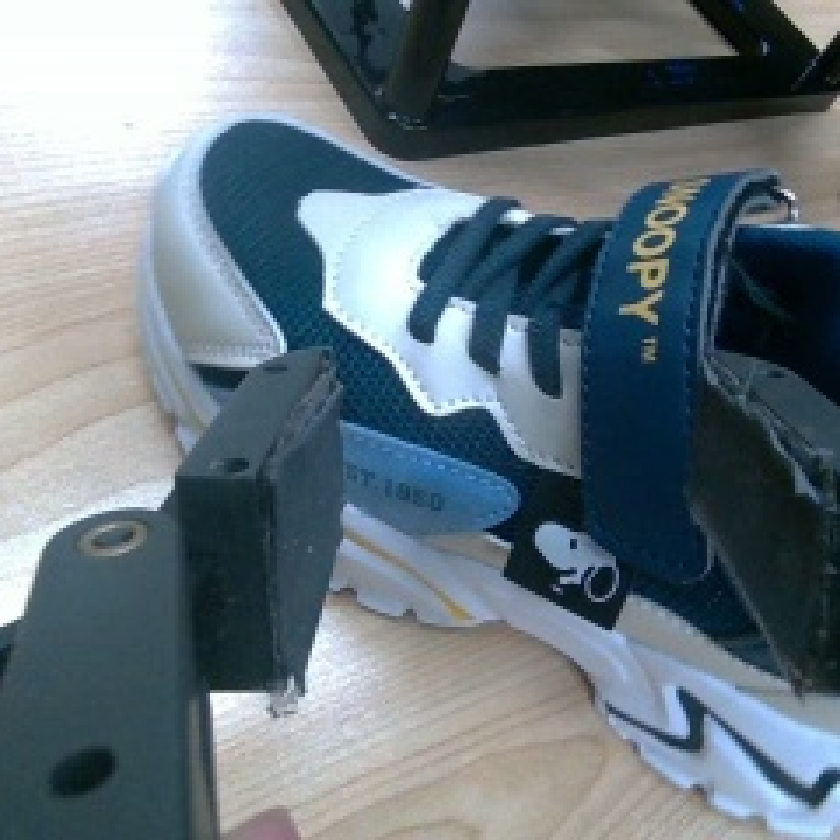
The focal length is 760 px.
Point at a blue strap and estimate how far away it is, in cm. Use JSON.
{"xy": [652, 306], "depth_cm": 11.9}
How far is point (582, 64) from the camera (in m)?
0.30
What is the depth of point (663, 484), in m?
0.12
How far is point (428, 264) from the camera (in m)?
0.16
